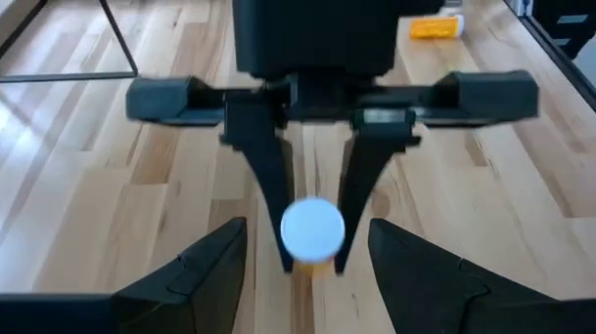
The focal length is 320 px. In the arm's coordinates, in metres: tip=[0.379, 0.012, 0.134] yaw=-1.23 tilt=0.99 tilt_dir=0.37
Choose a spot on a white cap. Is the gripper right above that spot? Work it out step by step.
White cap: pixel (312, 224)
Where the gripper would land: (313, 256)
Gap right in the image ≈ 0.000 m
Gap up in the image ≈ 0.013 m
Image right, in the arm's axes = (cos(yaw), sin(yaw)) = (cos(-1.23), sin(-1.23)) = (0.334, -0.942)
Image up, in the arm's axes = (-sin(yaw), cos(yaw)) = (0.942, 0.334)
Move = gap right × image right + gap up × image up = 0.000 × (0.334, -0.942) + 0.013 × (0.942, 0.334) = (0.012, 0.004) m
New position = tip + move = (0.379, 0.012) + (0.012, 0.004) = (0.391, 0.016) m
Length of the move = √(0.012² + 0.004²) = 0.013 m
Lined up (within 0.02 m)? 0.013 < 0.02, so yes
